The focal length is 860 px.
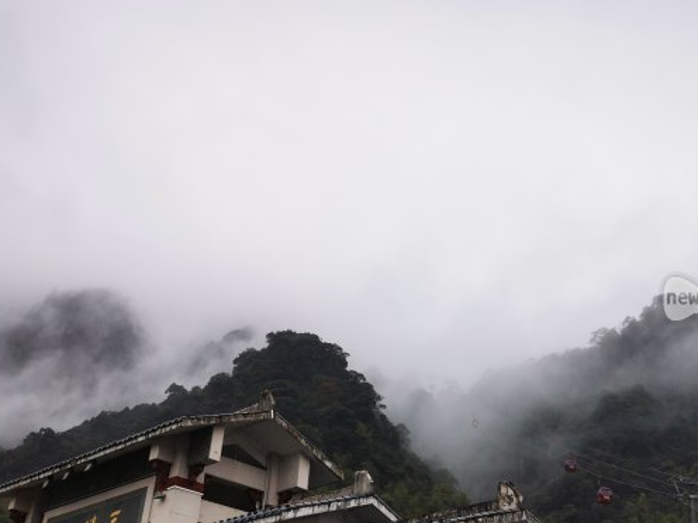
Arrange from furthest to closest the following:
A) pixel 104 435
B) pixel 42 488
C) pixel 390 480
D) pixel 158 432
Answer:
1. pixel 104 435
2. pixel 390 480
3. pixel 42 488
4. pixel 158 432

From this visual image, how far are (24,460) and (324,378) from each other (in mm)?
26408

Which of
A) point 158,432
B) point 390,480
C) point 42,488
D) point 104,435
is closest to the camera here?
point 158,432

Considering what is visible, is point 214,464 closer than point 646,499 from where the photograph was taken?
Yes

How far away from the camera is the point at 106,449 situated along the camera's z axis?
65.1 feet

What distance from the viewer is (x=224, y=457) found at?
20230 mm

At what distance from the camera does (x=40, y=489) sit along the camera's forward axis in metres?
22.9

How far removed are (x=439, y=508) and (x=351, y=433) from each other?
37.5 feet

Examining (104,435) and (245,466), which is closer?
(245,466)

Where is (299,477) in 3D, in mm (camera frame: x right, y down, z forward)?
(-1183, 5166, 20345)

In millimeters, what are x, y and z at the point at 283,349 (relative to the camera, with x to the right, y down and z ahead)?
(-5633, 7717, 74735)

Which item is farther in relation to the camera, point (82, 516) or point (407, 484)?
point (407, 484)

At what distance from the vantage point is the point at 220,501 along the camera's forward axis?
21.2 metres

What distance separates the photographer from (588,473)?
74.4 m

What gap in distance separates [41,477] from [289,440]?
6695 mm

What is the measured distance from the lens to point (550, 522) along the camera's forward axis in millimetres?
67915

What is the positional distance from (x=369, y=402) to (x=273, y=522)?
53169mm

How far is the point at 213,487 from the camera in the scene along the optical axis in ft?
70.0

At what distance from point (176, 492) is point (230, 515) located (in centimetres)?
173

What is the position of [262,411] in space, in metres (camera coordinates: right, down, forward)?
(-1.93, 3.38, 19.27)

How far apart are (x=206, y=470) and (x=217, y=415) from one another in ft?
4.89

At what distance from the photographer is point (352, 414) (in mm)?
65583

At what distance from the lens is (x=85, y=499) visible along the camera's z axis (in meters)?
21.2
